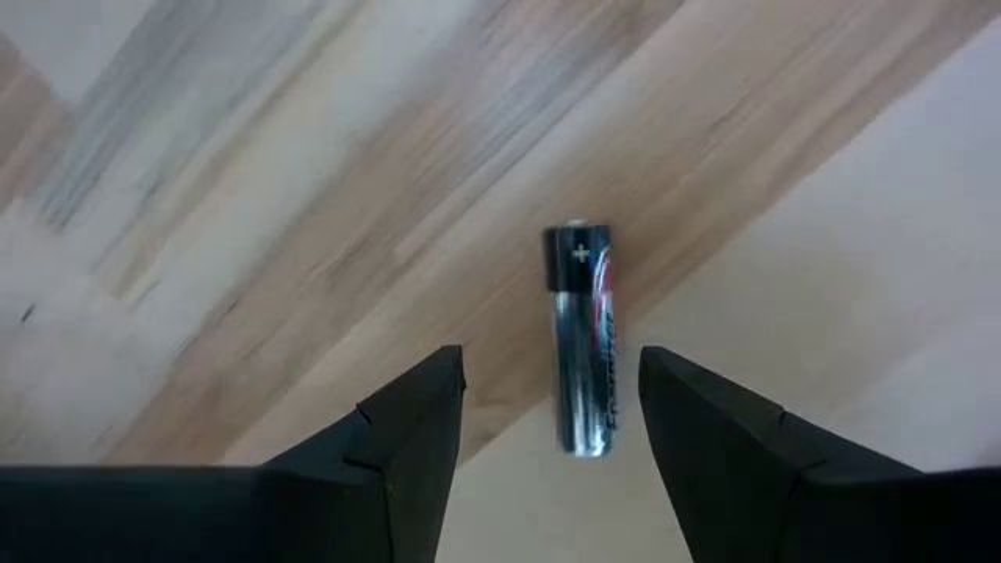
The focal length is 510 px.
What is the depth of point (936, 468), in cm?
11.0
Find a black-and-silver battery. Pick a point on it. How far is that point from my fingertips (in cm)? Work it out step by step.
Where the fingertips would meet: at (552, 375), depth: about 11.0 cm
Black-and-silver battery: at (579, 241), depth: about 10.5 cm
Forward = object depth - fingertip depth = 10.5 - 11.0 = -0.5 cm
Right of the fingertips: about 0.5 cm
Down from the fingertips: about -2.8 cm
Distance = sqrt(forward^2 + right^2 + down^2) = sqrt((-0.5)^2 + 0.5^2 + (-2.8)^2) = 2.9 cm
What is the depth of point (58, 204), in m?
0.134
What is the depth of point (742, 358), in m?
0.112
